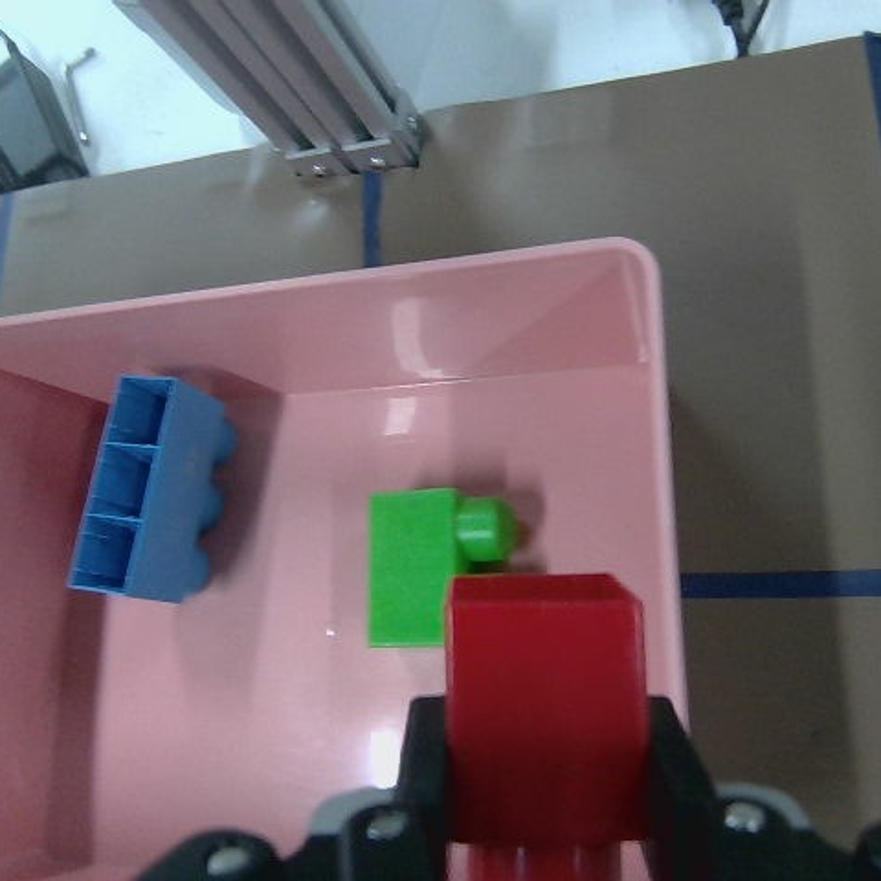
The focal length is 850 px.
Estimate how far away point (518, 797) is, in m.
0.137
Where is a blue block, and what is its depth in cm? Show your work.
Pixel: (153, 500)
Opposite edges: (135, 596), (178, 380)
Apparent size = sqrt((178 - 135)**2 + (596 - 380)**2) = 220 px
Real size ~ 9.4 cm
Depth = focal length * real size / apparent size = 850 * 9.4 / 220 = 36.3 cm
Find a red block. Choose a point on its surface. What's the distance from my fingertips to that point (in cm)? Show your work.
Where the fingertips would meet: at (540, 747), depth ~ 16.0 cm
Red block: at (544, 702), depth ~ 13.8 cm
Forward = object depth - fingertip depth = 13.8 - 16.0 = -2.2 cm
Right of the fingertips ~ -0.1 cm
Down from the fingertips ~ -1.5 cm
Total distance = sqrt(forward**2 + right**2 + down**2) = sqrt((-2.2)**2 + (-0.1)**2 + (-1.5)**2) = 2.7 cm
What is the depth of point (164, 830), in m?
0.392
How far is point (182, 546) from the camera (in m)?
0.384
